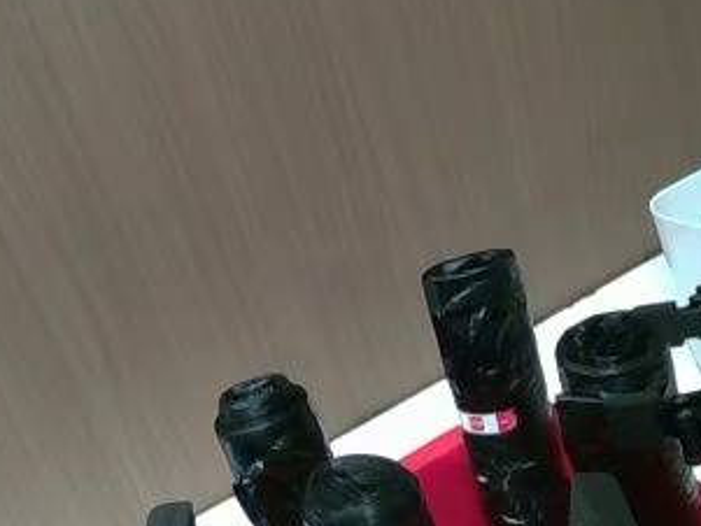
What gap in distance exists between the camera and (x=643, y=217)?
2.374 ft

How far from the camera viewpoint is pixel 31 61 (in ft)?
1.60

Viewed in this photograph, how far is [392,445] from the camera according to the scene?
2.004 ft

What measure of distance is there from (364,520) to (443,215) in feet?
1.23

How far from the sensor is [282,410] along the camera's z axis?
37.4 centimetres

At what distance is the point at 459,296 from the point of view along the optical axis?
1.374ft

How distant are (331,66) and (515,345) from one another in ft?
0.76

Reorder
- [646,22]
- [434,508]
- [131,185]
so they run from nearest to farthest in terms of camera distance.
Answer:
1. [434,508]
2. [131,185]
3. [646,22]

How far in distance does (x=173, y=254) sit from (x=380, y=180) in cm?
14.7

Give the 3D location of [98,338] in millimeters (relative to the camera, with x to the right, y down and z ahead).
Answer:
(-148, 44, 541)

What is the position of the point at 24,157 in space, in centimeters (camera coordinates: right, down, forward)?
(-17.8, -5.8, 49.8)

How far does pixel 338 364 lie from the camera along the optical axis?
62.6 cm

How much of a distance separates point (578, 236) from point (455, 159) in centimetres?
13.1

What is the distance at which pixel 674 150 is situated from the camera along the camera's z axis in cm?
72.1

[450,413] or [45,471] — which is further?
[450,413]

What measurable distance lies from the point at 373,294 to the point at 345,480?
336 mm

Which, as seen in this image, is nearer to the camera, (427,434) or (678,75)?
(427,434)

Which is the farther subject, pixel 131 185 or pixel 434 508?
pixel 131 185

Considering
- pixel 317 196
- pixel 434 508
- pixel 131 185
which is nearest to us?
pixel 434 508

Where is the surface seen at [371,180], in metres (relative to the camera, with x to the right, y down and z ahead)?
(0.014, -0.055, 0.604)

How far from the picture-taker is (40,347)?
52.6 cm

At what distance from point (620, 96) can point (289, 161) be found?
0.27 meters

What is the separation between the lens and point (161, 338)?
0.56 meters
